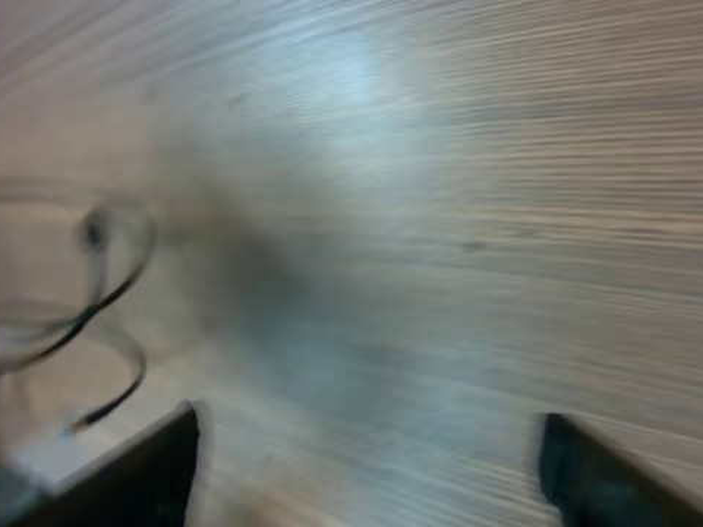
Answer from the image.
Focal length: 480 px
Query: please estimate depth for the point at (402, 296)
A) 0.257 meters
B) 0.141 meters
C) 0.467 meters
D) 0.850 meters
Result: A) 0.257 meters
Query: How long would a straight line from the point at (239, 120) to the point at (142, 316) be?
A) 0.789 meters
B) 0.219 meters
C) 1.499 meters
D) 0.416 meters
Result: B) 0.219 meters
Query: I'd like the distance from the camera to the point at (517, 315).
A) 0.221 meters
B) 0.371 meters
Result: A) 0.221 meters
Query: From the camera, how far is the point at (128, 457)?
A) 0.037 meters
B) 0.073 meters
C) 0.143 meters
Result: B) 0.073 meters
